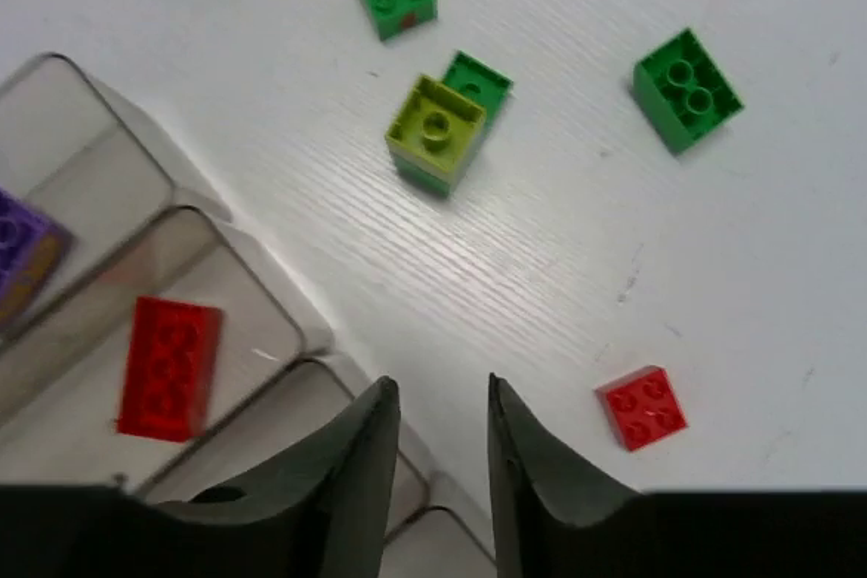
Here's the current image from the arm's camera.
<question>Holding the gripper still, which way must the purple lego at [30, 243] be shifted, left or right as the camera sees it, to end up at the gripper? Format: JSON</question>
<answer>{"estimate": "right"}</answer>
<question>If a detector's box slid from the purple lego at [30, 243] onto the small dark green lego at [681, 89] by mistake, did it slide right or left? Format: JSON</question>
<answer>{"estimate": "right"}</answer>
